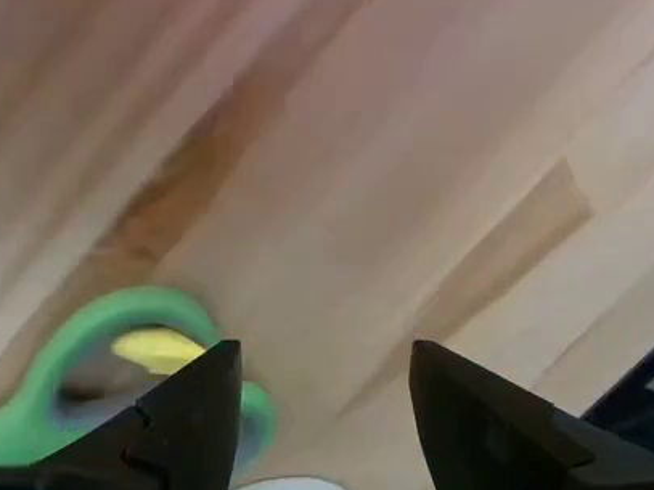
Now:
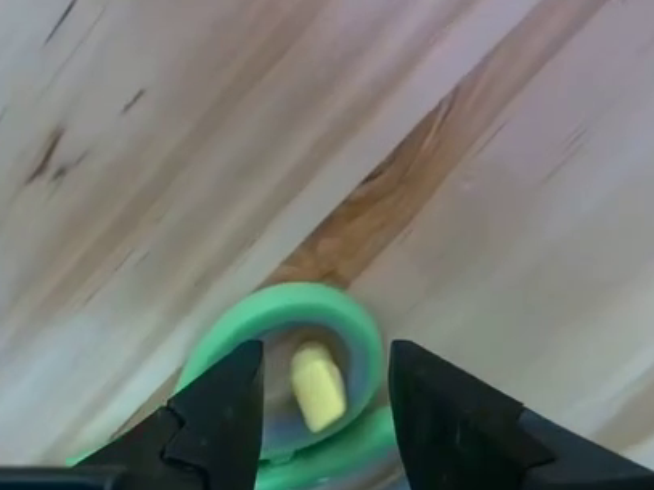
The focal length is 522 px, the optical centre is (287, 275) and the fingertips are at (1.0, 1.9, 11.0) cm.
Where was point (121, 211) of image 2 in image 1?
out of view
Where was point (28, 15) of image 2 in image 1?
out of view
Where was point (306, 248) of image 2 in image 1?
[113, 230]
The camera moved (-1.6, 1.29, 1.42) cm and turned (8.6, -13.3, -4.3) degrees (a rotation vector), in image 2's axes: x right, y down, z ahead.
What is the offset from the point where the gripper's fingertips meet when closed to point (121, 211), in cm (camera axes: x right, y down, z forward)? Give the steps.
In image 1: out of view, so can't triangulate
Depth by eye ≈ 11.3 cm
Right of the camera = (x - centre x) · depth / focal length = (121 - 287) · 11.3 / 522 = -3.6 cm
Down from the camera = (y - centre y) · depth / focal length = (211 - 275) · 11.3 / 522 = -1.4 cm
From the fingertips = (right, down, depth) - fingertips = (-3.6, -1.4, 11.3) - (1.0, 1.9, 11.0) = (-4.6, -3.3, 0.3) cm
Between the fingers? no
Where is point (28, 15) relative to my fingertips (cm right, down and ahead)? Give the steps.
In image 1: out of view, so can't triangulate
Depth by eye ≈ 9.8 cm
Right of the camera = (x - centre x) · depth / focal length = (28 - 287) · 9.8 / 522 = -4.9 cm
Down from the camera = (y - centre y) · depth / focal length = (15 - 275) · 9.8 / 522 = -4.9 cm
From the fingertips = (right, down, depth) - fingertips = (-4.9, -4.9, 9.8) - (1.0, 1.9, 11.0) = (-5.9, -6.8, -1.2) cm
Between the fingers? no
